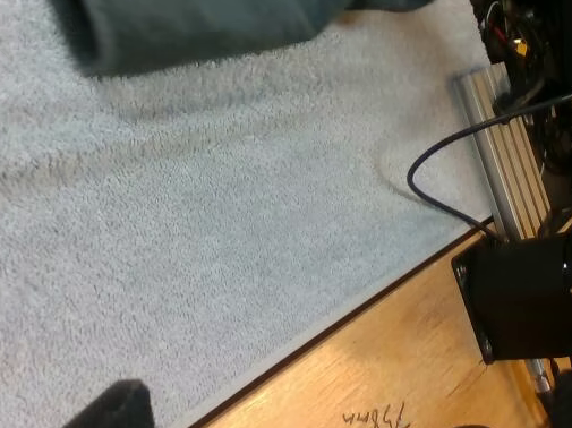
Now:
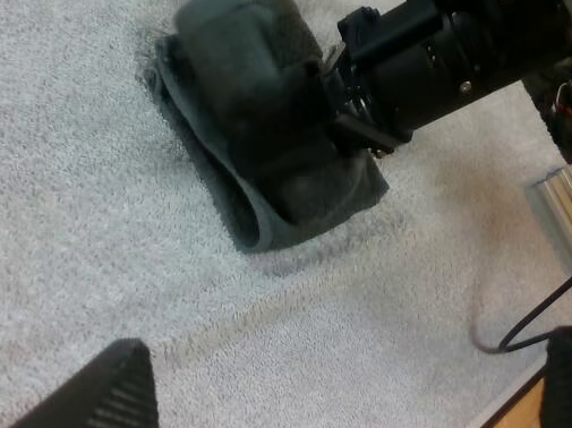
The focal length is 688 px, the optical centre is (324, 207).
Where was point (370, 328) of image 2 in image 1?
[276, 184]
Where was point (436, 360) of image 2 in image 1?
[337, 227]
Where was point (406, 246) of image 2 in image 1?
[323, 110]
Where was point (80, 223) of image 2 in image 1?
out of view
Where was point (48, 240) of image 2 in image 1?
out of view
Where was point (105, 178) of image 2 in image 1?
out of view
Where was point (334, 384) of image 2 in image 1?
[231, 231]
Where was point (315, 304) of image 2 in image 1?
[221, 148]
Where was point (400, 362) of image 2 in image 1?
[301, 223]
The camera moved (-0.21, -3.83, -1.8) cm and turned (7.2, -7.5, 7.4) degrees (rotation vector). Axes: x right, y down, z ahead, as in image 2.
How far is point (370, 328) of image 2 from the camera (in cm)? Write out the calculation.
Match in image 1: (276, 184)
Lens distortion: small
Without the rotation = (276, 184) rotated by (-7.2, 7.5, -7.4) degrees = (369, 271)
Parallax in y = 271 - 328 = -57 px
Pixels from centre = 271 - 207 = 64 px
Depth = (focal length * move down - pixels from centre * move ahead) / parallax = (688 * (-3.83) - 64 * (-1.8)) / (-57) = (-2635.04 - (-115.2)) / (-57) = -2519.84 / (-57) = 44.2 cm
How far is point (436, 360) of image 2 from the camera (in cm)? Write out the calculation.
Match in image 1: (337, 227)
Lens distortion: small
Without the rotation = (337, 227) rotated by (-7.2, 7.5, -7.4) degrees = (437, 307)
Parallax in y = 307 - 360 = -53 px
Pixels from centre = 307 - 207 = 100 px
Depth = (focal length * move down - pixels from centre * move ahead) / parallax = (688 * (-3.83) - 100 * (-1.8)) / (-53) = (-2635.04 - (-180)) / (-53) = -2455.04 / (-53) = 46.3 cm
